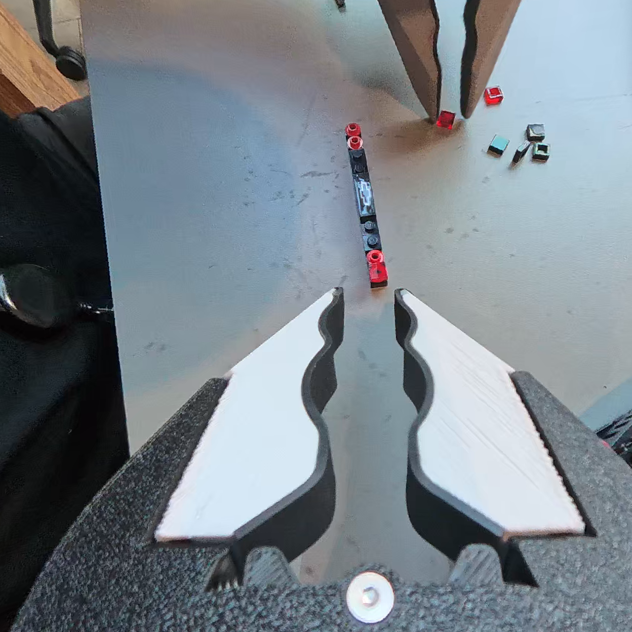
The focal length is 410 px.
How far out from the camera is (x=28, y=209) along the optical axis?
21.5 cm

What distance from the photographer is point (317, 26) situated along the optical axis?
0.25 meters

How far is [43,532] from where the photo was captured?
0.686 ft

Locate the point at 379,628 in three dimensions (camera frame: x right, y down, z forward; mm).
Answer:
(8, 40, 49)

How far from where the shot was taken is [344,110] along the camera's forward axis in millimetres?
224

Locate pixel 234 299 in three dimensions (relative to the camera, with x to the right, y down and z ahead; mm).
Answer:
(-35, -7, 199)

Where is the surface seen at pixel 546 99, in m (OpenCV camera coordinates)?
(0.126, -0.116, 0.209)

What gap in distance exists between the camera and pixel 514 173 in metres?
0.20

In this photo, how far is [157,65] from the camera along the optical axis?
0.822 feet

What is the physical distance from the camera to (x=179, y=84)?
9.61 inches

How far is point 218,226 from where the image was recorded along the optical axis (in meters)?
0.21

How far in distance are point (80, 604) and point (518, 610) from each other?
5.7 centimetres

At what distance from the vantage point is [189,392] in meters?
0.19

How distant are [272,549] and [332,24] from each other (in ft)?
0.90
